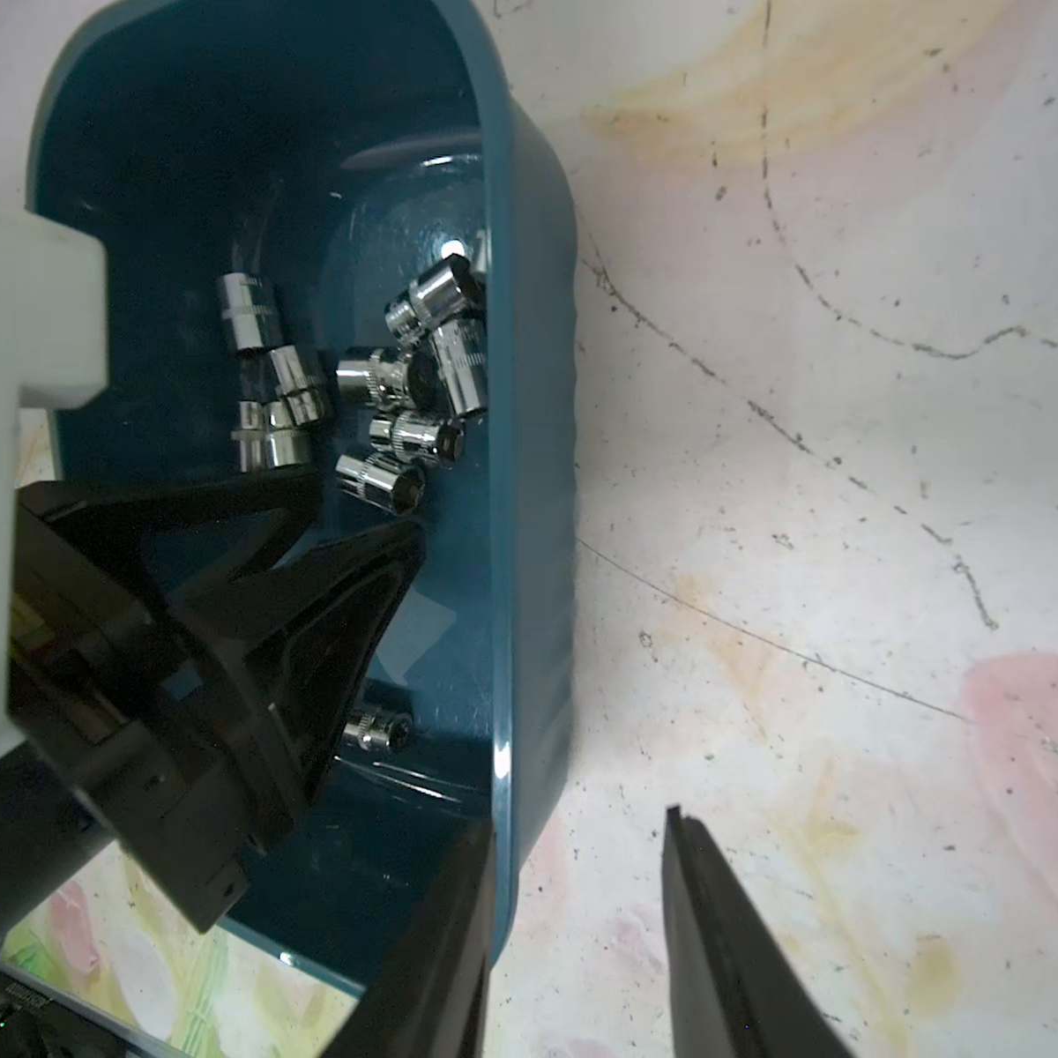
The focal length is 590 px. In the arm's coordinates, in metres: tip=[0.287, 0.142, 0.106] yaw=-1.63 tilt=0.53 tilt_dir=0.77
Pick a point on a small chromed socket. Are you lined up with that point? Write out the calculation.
Small chromed socket: at (377, 479)
Spot straight below the gripper: (697, 663)
Gap right in the image ≈ -0.104 m
Gap up in the image ≈ 0.050 m
Image right, in the arm's axes = (cos(yaw), sin(yaw)) = (cos(-1.63), sin(-1.63)) = (-0.059, -0.998)
Image up, in the arm's axes = (-sin(yaw), cos(yaw)) = (0.998, -0.059)
Move = gap right * image right + gap up * image up = -0.104 * (-0.059, -0.998) + 0.050 * (0.998, -0.059) = (0.056, 0.101) m
Goal = tip + move = (0.287, 0.142) + (0.056, 0.101) = (0.343, 0.243) m
Distance to move = sqrt(0.056^2 + 0.101^2) = 0.115 m
Lined up (within 0.02 m)? 0.115 >= 0.02, so no
